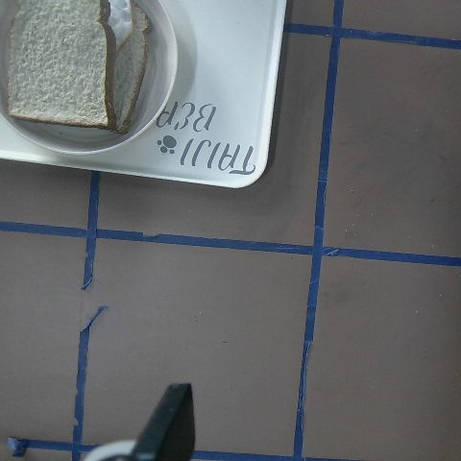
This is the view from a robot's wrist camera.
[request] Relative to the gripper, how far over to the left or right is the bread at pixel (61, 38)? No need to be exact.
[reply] 24 cm left or so.
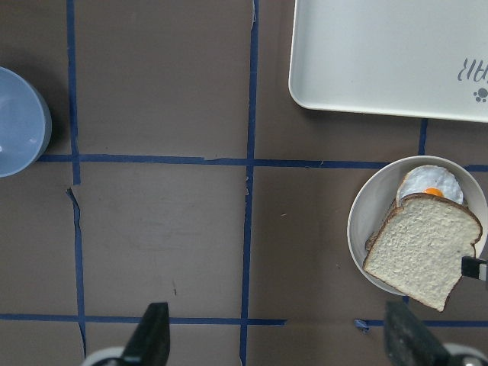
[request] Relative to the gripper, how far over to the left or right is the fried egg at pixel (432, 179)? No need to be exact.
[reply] 24 cm right or so.
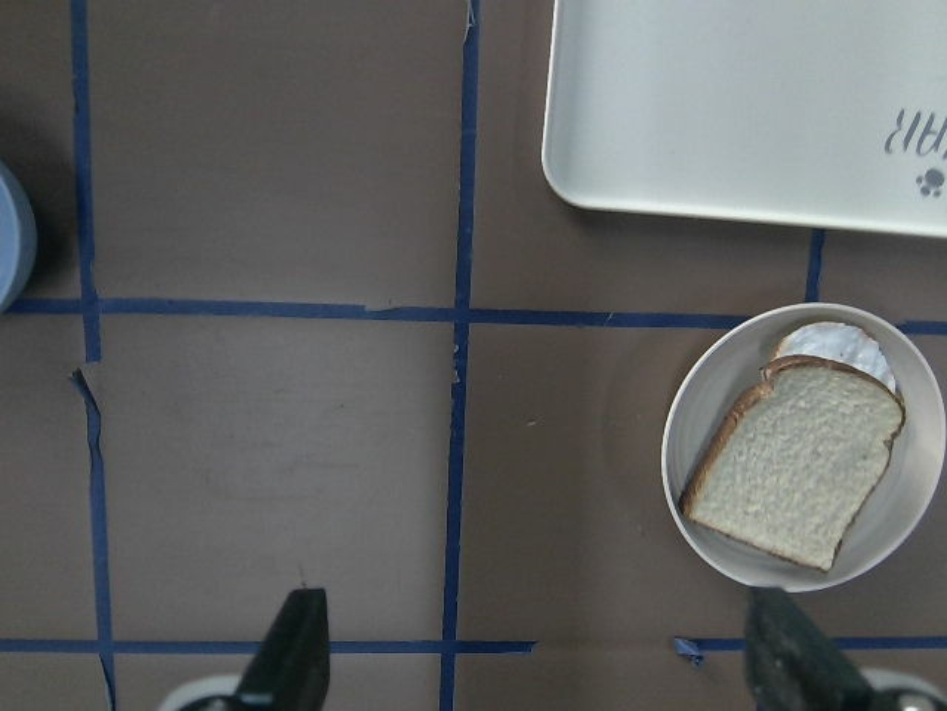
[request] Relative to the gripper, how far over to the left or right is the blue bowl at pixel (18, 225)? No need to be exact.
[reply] 27 cm left or so.
